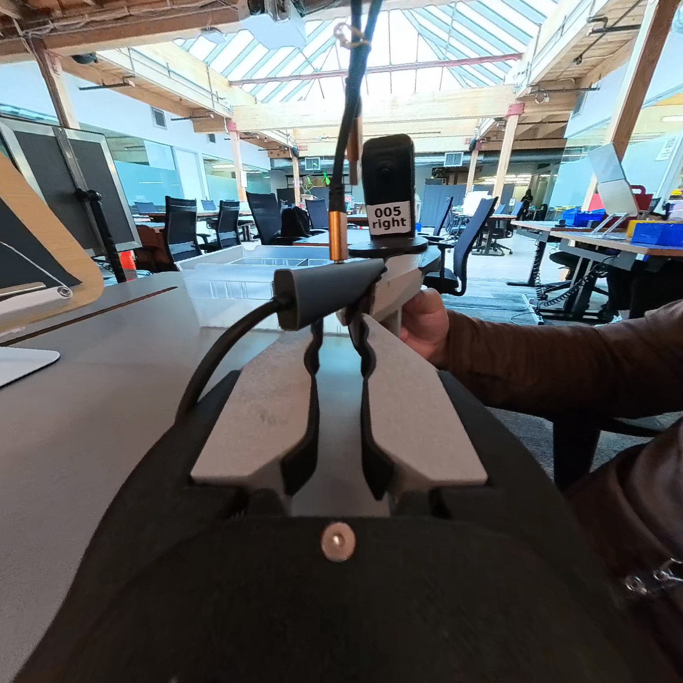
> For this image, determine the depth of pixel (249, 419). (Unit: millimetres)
78
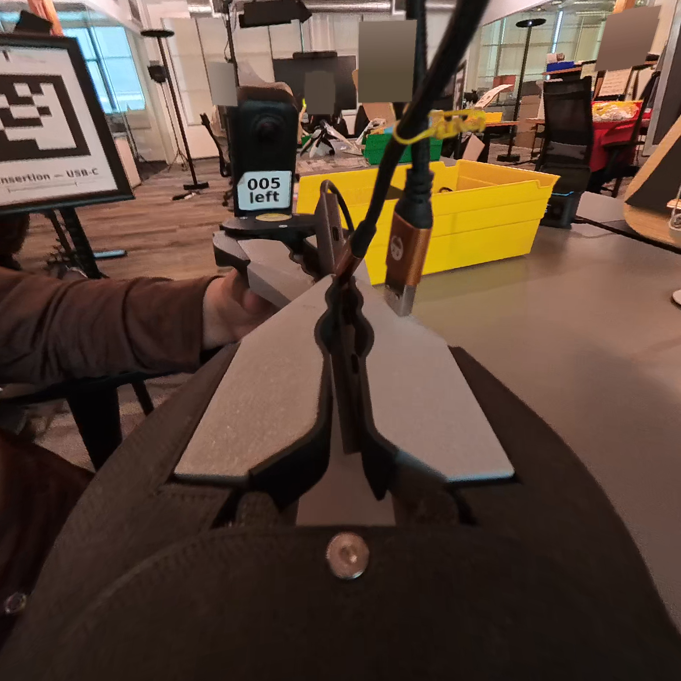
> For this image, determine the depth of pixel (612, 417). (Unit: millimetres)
242
